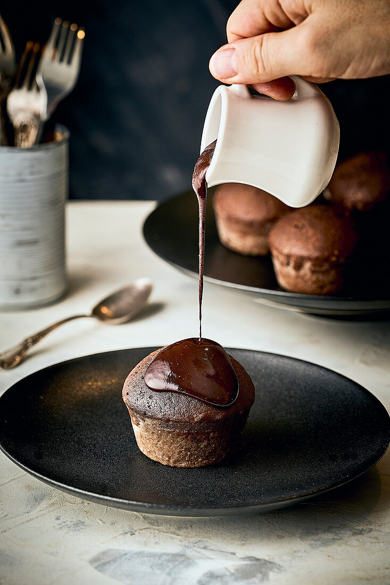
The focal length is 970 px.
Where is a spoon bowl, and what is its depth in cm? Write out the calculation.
Pixel: (123, 303)
Opposite edges: (97, 318), (151, 285)
Span in pixels = √((151 − 97)² + (318 − 285)²) = 63 px
True span ≈ 4.6 cm
Distance = focal length × true span / span in pixels = 970 × 4.6 / 63 = 70.8 cm
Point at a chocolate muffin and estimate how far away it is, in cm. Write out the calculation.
Pixel: (185, 420)
Opposite edges: (129, 412), (243, 427)
Span in pixels = √((243 − 129)² + (427 − 412)²) = 115 px
True span ≈ 5.8 cm
Distance = focal length × true span / span in pixels = 970 × 5.8 / 115 = 48.9 cm
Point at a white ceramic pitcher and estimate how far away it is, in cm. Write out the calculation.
Pixel: (273, 141)
Opposite edges: (204, 126), (336, 155)
Span in pixels = √((336 − 204)² + (155 − 126)²) = 135 px
True span ≈ 7.1 cm
Distance = focal length × true span / span in pixels = 970 × 7.1 / 135 = 51.0 cm
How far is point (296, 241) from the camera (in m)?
0.671
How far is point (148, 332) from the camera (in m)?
0.677
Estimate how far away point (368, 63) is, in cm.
50.1
